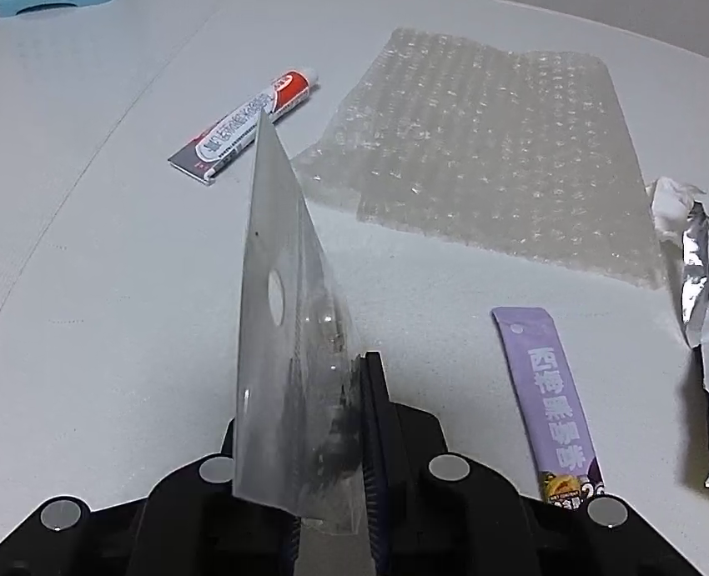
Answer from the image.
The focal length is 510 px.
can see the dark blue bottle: NO
purple sachet position in the image: (552,410)
